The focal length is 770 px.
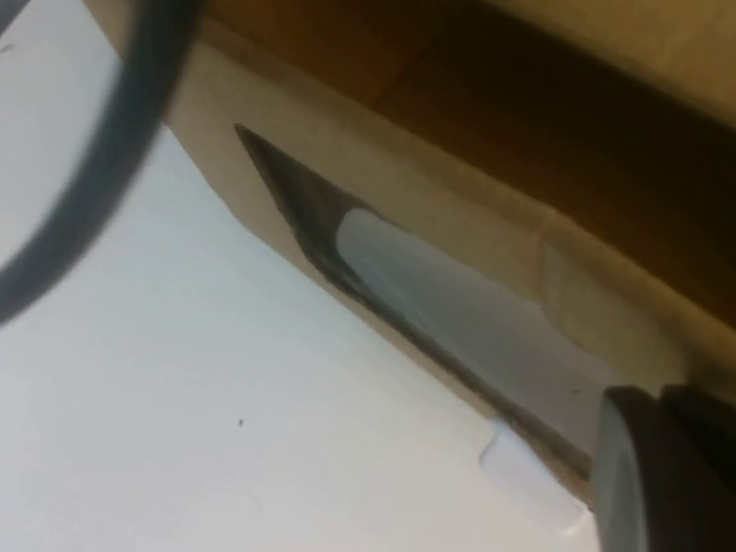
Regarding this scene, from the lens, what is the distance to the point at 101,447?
1.418 feet

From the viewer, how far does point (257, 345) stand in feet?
1.45

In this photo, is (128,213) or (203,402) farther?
(128,213)

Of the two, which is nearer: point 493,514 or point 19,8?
point 493,514

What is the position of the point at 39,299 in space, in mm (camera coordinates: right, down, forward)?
(-206, 15, 486)

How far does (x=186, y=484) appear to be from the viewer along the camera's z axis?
41.2 cm

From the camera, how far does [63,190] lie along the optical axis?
0.52m

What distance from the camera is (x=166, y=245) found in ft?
1.60

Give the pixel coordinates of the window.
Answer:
(446, 301)

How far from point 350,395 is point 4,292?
0.24 meters

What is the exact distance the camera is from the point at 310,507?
1.288ft

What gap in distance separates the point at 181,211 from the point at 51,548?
0.696 ft

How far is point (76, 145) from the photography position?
542mm

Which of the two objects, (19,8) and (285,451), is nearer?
(285,451)

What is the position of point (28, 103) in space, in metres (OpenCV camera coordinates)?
(-0.247, -0.126, 0.570)

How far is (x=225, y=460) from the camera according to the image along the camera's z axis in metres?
0.41

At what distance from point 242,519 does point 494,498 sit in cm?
12.9

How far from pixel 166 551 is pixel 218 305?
0.462 ft
